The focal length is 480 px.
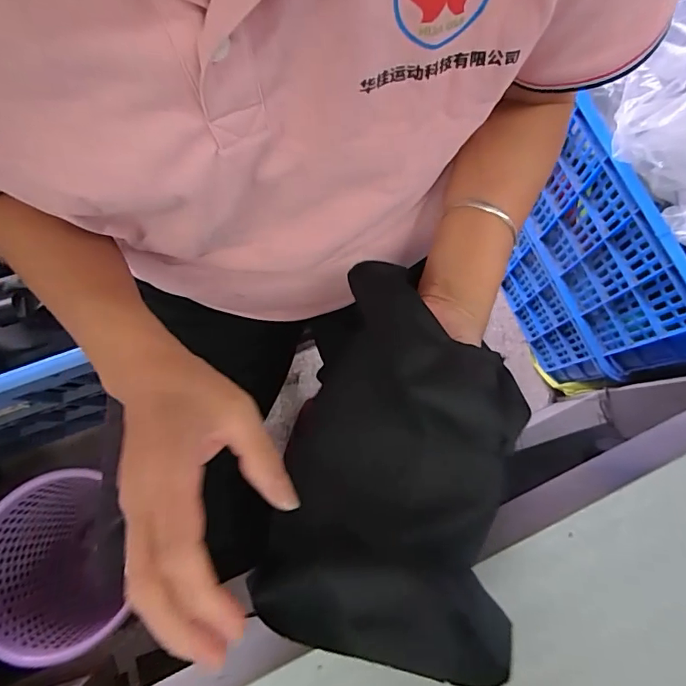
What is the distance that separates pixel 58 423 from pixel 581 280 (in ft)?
3.356

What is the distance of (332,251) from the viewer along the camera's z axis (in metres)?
0.377

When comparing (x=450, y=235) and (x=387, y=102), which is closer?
(x=387, y=102)

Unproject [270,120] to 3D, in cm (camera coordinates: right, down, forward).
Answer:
(-3.5, -11.2, 23.5)

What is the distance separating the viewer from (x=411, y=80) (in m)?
0.222

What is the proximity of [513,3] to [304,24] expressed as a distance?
9.4cm

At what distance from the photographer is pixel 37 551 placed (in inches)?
37.60

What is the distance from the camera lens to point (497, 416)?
0.281 meters

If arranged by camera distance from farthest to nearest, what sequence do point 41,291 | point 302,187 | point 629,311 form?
point 629,311, point 41,291, point 302,187

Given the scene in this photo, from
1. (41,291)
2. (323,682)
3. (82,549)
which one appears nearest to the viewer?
(41,291)

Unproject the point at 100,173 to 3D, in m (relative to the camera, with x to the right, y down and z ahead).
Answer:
(-0.119, -0.085, 0.242)

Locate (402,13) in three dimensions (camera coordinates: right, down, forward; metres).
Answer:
(0.026, -0.142, 0.194)

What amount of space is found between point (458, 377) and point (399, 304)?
0.205 feet

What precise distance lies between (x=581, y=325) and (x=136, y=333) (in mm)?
757

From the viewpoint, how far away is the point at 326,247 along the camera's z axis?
36.9 centimetres

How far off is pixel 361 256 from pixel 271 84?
0.190 m

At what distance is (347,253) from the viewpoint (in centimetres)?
38.3

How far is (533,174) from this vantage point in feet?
1.159

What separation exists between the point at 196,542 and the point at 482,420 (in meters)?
0.162

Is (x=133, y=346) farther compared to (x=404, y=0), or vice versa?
(x=133, y=346)

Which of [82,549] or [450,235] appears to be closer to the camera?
[450,235]

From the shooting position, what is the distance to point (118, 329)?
315 millimetres

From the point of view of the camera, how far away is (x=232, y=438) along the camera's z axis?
0.272 m
